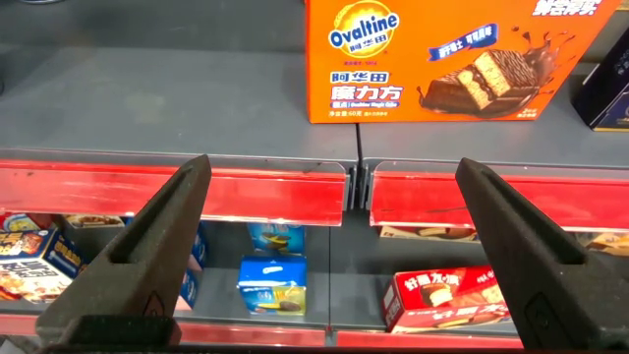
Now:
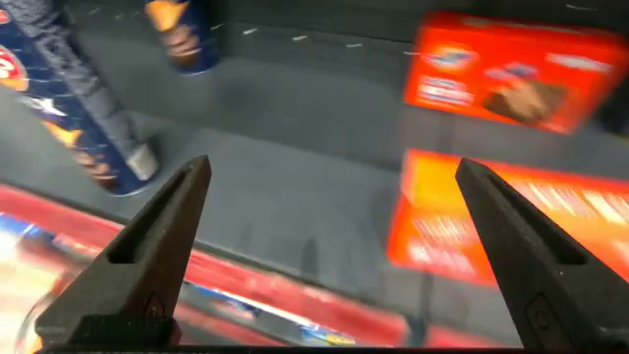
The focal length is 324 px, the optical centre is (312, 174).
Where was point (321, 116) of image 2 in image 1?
[209, 25]
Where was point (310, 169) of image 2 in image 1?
[202, 69]
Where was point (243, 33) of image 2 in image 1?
out of view
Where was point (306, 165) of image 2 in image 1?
[197, 67]
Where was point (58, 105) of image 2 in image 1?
out of view
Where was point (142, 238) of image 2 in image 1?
on the gripper
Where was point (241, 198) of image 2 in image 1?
[118, 106]
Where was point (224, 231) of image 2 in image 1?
[99, 139]
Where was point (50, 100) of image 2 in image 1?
out of view
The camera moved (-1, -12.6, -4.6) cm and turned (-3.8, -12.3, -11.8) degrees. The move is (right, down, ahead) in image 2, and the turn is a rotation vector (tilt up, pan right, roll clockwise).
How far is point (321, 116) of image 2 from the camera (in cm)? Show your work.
Same point in image 1: (209, 25)
Lens distortion: small
Corrected for the turn = (209, 25) rotated by (3.8, 12.3, 11.8) degrees = (313, -7)
Shift in y = -7 - 116 = -123 px
Pixels from centre = -7 - 174 = -181 px
Depth = (focal length × move down - pixels from centre × move ahead) / shift = (324 × (-12.6) - (-181) × (-4.6)) / (-123) = (-4082.4 - 832.6) / (-123) = -4915 / (-123) = 40.0 cm
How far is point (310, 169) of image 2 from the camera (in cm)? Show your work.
Same point in image 1: (202, 69)
Lens distortion: small
Corrected for the turn = (202, 69) rotated by (3.8, 12.3, 11.8) degrees = (298, 37)
Shift in y = 37 - 169 = -132 px
Pixels from centre = 37 - 174 = -137 px
Depth = (focal length × move down - pixels from centre × move ahead) / shift = (324 × (-12.6) - (-137) × (-4.6)) / (-132) = (-4082.4 - 630.2) / (-132) = -4712.6 / (-132) = 35.7 cm
